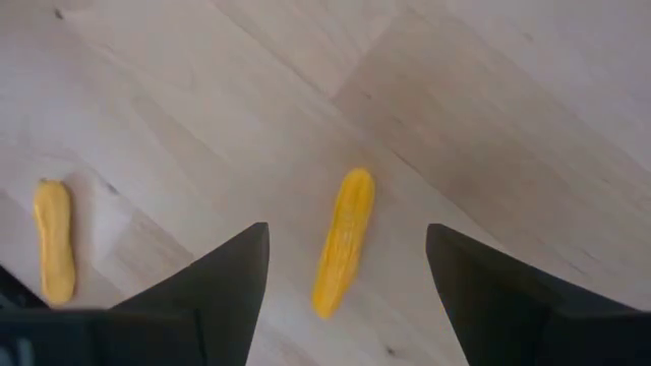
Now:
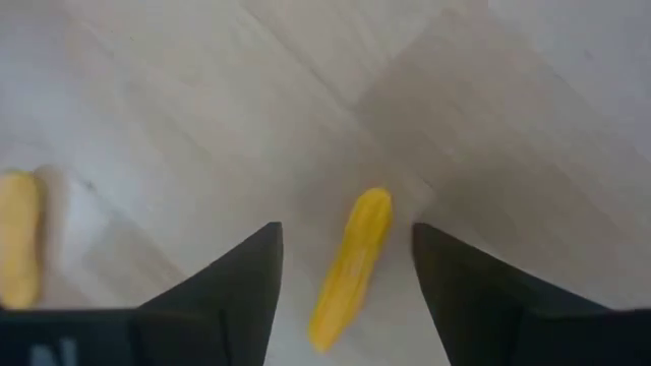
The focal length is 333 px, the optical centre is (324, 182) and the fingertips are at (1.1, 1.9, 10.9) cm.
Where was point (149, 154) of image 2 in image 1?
[160, 156]
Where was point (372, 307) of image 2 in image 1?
[367, 273]
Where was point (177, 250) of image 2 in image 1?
[190, 239]
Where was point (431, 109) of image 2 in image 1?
[402, 96]
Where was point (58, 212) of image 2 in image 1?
[87, 215]
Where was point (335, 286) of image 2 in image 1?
[330, 256]
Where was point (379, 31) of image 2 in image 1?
[350, 30]
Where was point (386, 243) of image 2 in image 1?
[373, 215]
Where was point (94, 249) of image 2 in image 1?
[120, 245]
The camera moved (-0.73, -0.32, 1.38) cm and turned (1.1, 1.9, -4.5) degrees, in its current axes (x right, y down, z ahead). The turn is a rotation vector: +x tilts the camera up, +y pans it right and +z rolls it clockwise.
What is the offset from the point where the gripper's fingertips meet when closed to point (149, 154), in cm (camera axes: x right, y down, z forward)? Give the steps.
Same point in image 1: (160, 156)
Lens distortion: small
Corrected for the turn = (160, 156) rotated by (-1.1, -1.9, 4.5) degrees = (149, 149)
Disparity in y = 149 − 154 = -5 px, too small to triangulate
Estimated depth ≈ 11.6 cm
Right of the camera = (x − centre x) × depth / focal length = (149 − 324) × 11.6 / 333 = -6.1 cm
Down from the camera = (y − centre y) × depth / focal length = (154 − 182) × 11.6 / 333 = -1.0 cm
Offset = (right, down, depth) − fingertips = (-6.1, -1.0, 11.6) − (1.1, 1.9, 10.9) = (-7.2, -2.9, 0.7) cm
Is that point where the fingertips would close? no
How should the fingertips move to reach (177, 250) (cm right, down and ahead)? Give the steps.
Same point in image 1: (190, 239)
Lens distortion: small
Corrected for the turn = (190, 239) rotated by (-1.1, -1.9, 4.5) degrees = (172, 235)
Disparity in y = 235 − 250 = -15 px
Pixels from centre = 235 − 182 = 53 px
Depth = (focal length × move down − pixels from centre × move ahead) / disparity = (333 × (-0.32) − 53 × 1.38) / (-15) = (-106.56 − 73.14) / (-15) = -179.7 / (-15) = 12.0 cm
Right of the camera = (x − centre x) × depth / focal length = (177 − 324) × 12.0 / 333 = -5.3 cm
Down from the camera = (y − centre y) × depth / focal length = (250 − 182) × 12.0 / 333 = 2.5 cm
Offset = (right, down, depth) − fingertips = (-5.3, 2.5, 12.0) − (1.1, 1.9, 10.9) = (-6.4, 0.6, 1.1) cm
Is that point where the fingertips would close? no
